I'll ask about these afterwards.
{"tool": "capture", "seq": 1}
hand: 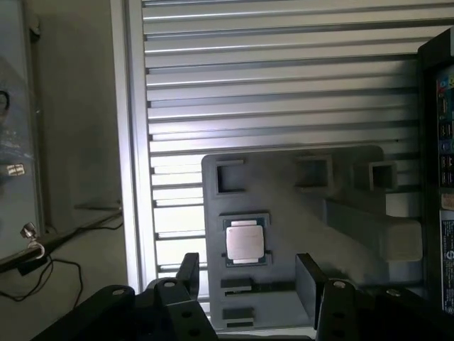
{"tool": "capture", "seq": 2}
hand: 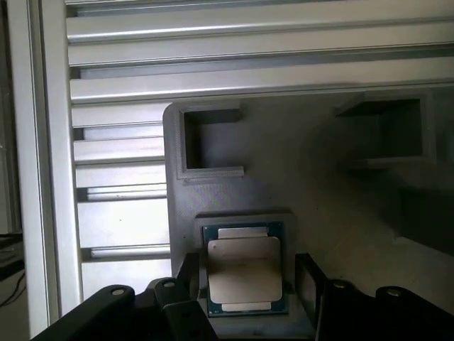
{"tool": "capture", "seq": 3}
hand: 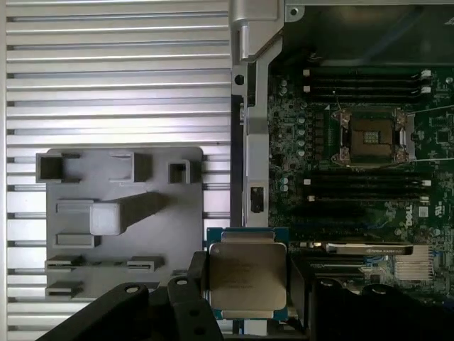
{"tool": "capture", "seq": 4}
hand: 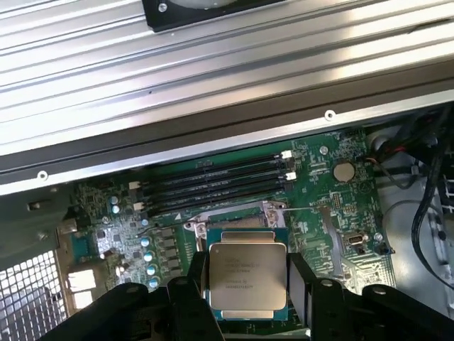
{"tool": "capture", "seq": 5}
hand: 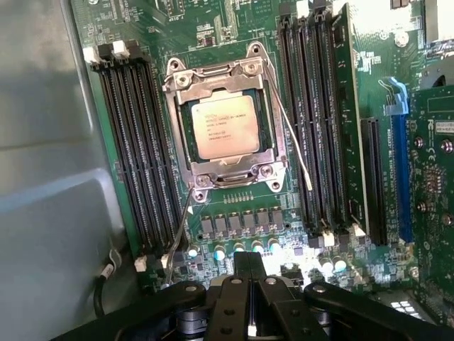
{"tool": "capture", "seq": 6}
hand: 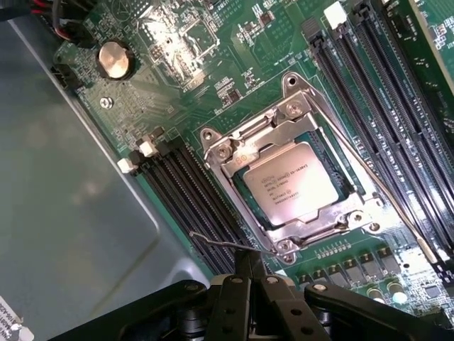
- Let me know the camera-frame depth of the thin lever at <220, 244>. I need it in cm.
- It's roughly 18.8 cm from the lens.
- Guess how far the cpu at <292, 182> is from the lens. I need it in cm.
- 15.7 cm from the camera.
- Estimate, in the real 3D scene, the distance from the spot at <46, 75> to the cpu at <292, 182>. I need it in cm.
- Just about 16.5 cm.
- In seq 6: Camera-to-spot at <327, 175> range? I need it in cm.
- Roughly 15.1 cm from the viewpoint.
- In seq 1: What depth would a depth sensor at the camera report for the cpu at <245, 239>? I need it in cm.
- The depth is 31.0 cm.
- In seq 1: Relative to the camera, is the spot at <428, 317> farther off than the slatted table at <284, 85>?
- no
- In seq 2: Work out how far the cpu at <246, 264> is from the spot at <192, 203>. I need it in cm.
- About 4.8 cm, straight-line.
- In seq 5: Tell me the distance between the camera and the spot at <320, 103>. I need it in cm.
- Somewhere near 18.7 cm.
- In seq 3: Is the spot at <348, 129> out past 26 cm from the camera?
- yes
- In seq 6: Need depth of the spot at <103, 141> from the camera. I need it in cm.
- That's 18.6 cm.
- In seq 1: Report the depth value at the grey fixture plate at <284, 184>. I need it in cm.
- Approximately 32.4 cm.
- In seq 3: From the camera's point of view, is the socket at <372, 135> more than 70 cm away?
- no
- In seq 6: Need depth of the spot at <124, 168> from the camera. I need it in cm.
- 17.0 cm, roughly.
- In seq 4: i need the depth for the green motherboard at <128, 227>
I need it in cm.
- Maybe 28.6 cm.
